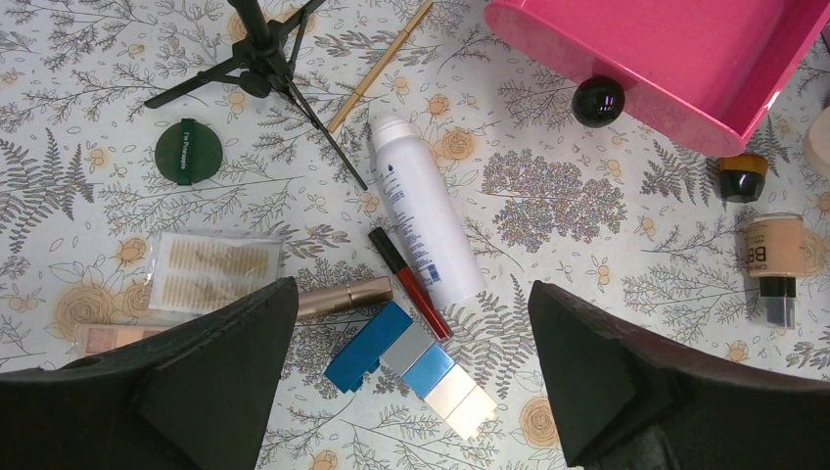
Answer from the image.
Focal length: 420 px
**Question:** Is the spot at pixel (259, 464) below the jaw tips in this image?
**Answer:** yes

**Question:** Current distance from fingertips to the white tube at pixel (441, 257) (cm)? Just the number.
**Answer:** 15.8

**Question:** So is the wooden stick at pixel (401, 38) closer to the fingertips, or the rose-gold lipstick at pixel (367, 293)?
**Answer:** rose-gold lipstick

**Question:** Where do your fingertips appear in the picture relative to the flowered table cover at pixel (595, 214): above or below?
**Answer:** below

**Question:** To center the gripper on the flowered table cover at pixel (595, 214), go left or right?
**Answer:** right

